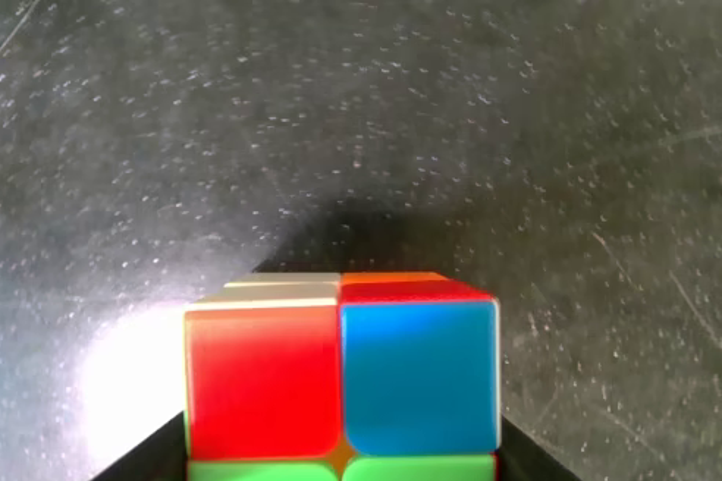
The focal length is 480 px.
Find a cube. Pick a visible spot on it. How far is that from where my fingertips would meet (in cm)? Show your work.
Where the fingertips would meet: at (345, 416), depth ~ 9.9 cm
Cube: at (420, 332), depth ~ 7.9 cm
Forward = object depth - fingertip depth = 7.9 - 9.9 = -2.0 cm
Right of the fingertips ~ 1.2 cm
Down from the fingertips ~ -2.0 cm
Straight-line distance = sqrt(forward**2 + right**2 + down**2) = sqrt((-2.0)**2 + 1.2**2 + (-2.0)**2) = 3.1 cm
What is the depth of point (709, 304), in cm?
13.0
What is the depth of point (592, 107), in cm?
12.7
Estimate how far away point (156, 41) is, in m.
0.127
